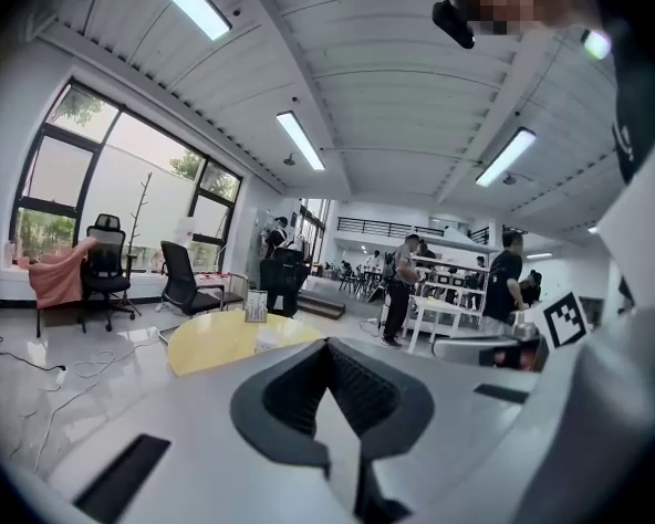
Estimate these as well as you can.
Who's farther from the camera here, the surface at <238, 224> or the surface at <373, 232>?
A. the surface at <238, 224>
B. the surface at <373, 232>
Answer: B.
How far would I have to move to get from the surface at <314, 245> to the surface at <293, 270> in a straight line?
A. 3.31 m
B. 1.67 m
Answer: A.
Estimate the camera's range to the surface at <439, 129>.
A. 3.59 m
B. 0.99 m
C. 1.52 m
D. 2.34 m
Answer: C.
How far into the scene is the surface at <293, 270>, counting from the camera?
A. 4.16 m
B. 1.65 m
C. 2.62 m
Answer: B.
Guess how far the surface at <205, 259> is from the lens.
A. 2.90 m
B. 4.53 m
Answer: A.
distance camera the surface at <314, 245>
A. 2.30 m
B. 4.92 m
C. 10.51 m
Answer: B.
